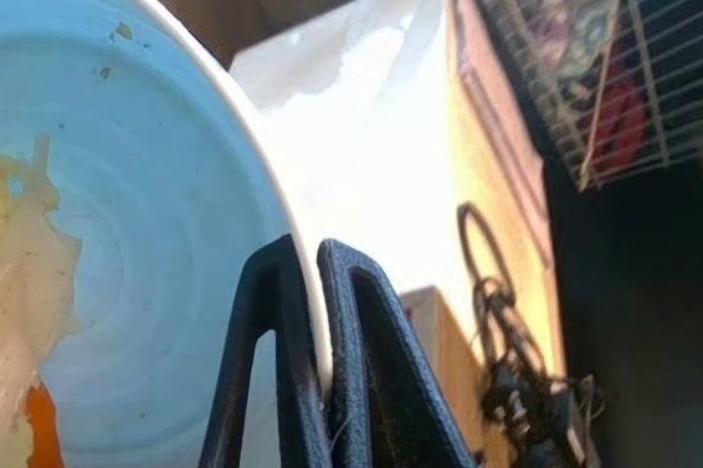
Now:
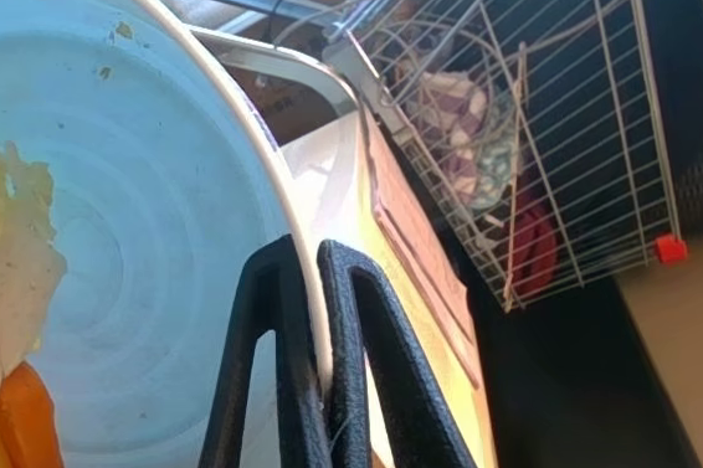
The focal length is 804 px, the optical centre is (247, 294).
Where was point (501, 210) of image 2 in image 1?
[589, 79]
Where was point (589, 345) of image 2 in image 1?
[667, 229]
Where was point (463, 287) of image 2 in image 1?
[540, 161]
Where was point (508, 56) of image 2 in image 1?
out of view
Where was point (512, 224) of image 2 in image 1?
[599, 95]
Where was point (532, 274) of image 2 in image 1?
[613, 151]
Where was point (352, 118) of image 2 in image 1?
out of view
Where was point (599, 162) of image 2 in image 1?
out of view
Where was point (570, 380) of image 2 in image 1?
[644, 265]
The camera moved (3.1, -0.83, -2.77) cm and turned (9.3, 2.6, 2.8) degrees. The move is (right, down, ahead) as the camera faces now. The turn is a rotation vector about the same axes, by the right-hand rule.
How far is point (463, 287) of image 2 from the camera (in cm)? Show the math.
Same point in image 1: (540, 161)
Lens distortion: small
Without the rotation = (540, 161) rotated by (-9.3, -2.6, -2.8) degrees = (492, 281)
Parallax in x = 492 - 463 = 29 px
Pixels from centre = 492 - 247 = 245 px
Depth = (focal length × move right - pixels from centre × move ahead) / parallax = (804 × 3.1 - 245 × (-2.77)) / 29 = (2492.4 - (-678.65)) / 29 = 3171.05 / 29 = 109.3 cm
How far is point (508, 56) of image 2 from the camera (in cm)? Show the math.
Same point in image 1: out of view, so can't triangulate
Estimated depth ≈ 93.9 cm
